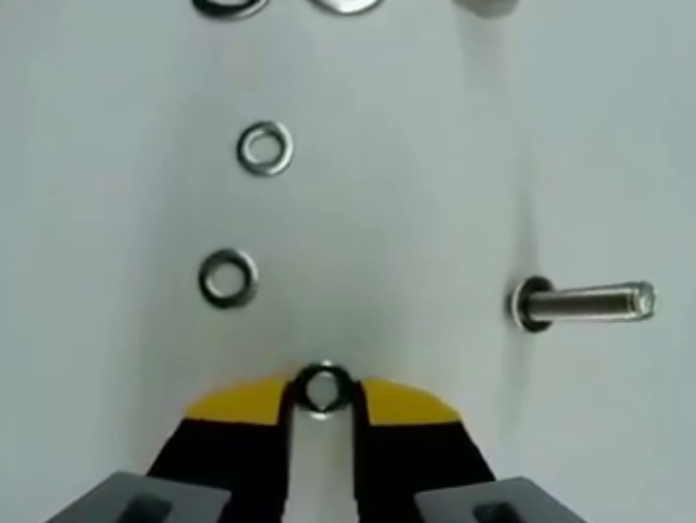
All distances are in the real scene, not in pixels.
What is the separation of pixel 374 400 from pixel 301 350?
3.6cm

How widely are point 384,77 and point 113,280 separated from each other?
0.393ft

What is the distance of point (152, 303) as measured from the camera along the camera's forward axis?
0.12 m

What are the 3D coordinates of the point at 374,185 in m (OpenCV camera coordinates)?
(0.009, -0.025, 0.136)

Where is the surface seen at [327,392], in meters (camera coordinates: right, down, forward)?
(-0.006, 0.042, 0.128)

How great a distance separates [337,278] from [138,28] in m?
0.13

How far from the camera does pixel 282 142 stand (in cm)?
13.4

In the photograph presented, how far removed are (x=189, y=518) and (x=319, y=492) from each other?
8.1 cm

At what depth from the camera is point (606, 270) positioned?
14.2 cm

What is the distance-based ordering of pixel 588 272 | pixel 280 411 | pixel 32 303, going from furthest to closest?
pixel 588 272 > pixel 32 303 > pixel 280 411

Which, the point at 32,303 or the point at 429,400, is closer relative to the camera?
the point at 429,400

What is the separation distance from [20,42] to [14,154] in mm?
61

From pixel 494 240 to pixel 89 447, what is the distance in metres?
0.16

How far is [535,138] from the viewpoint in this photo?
0.473 ft

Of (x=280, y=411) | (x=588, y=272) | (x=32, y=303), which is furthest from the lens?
(x=588, y=272)

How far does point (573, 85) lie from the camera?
5.88 inches

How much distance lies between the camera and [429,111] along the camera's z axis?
14.1cm

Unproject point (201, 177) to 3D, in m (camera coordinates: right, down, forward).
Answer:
(-0.049, -0.027, 0.131)

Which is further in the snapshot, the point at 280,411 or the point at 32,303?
the point at 32,303

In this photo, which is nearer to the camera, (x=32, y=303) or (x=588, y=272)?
(x=32, y=303)

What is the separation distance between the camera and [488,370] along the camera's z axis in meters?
0.13

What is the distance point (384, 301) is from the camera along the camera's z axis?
133mm

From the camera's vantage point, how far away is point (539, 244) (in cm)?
14.0
